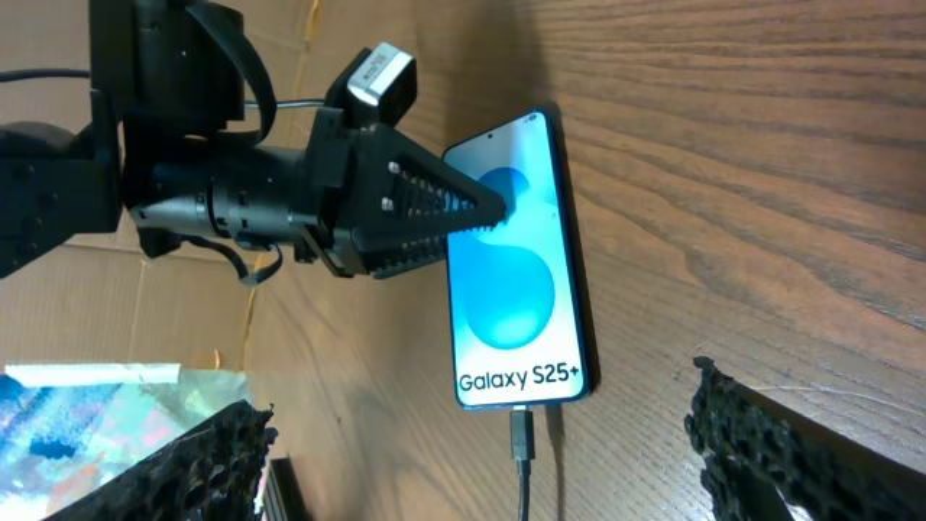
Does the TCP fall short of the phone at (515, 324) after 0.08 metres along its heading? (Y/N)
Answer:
Y
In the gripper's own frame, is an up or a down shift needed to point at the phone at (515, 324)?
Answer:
down
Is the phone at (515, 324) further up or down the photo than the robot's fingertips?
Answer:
up
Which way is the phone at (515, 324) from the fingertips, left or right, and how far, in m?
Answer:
right 0.029 metres
